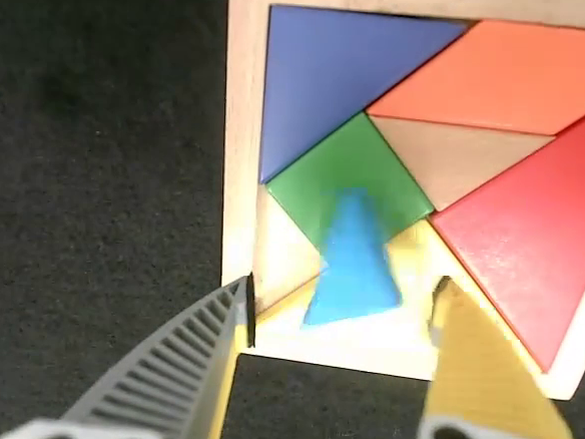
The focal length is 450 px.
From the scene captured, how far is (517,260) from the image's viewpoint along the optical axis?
0.136 meters

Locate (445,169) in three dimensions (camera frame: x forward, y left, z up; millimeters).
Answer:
(127, -42, 14)

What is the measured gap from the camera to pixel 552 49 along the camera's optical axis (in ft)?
0.372

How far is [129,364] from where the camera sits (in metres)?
0.091

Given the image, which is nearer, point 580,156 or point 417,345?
point 580,156

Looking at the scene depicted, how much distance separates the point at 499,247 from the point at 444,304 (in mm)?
34

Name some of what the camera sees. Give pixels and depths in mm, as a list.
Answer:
- tray (244, 107): 129 mm
- red triangle (528, 239): 133 mm
- green square (353, 171): 127 mm
- light blue triangle (353, 263): 115 mm
- dark blue triangle (318, 77): 120 mm

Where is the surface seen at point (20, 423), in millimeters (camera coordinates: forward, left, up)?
(193, 118, -88)

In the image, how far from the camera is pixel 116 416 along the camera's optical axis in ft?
0.258

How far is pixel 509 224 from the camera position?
13.2cm

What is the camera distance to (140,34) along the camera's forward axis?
5.00 inches

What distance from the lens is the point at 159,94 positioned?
13.3cm

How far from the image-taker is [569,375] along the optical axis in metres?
0.151

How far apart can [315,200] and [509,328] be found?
74 mm

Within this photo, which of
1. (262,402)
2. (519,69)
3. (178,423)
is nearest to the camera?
(178,423)

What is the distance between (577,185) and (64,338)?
0.587ft

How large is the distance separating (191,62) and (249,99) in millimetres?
20

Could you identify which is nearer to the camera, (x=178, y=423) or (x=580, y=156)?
(x=178, y=423)
